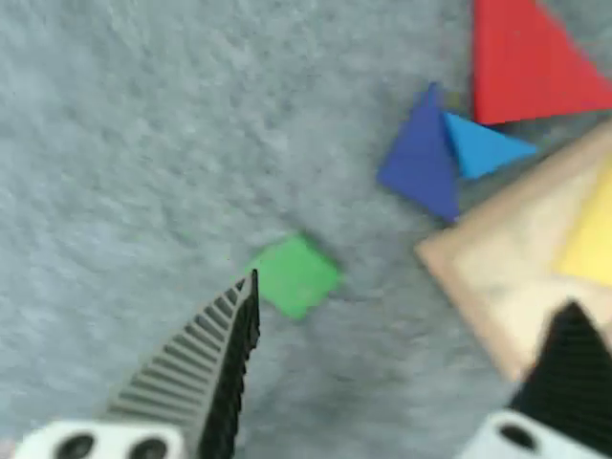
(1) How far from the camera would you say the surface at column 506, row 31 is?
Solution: Approximately 0.182 m
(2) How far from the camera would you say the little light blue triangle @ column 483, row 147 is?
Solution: Approximately 0.198 m
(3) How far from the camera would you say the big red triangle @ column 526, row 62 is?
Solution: Approximately 0.186 m
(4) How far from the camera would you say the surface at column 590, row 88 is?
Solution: Approximately 0.191 m
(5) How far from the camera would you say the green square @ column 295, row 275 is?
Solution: Approximately 0.214 m
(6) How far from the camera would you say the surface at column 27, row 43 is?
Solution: Approximately 0.174 m
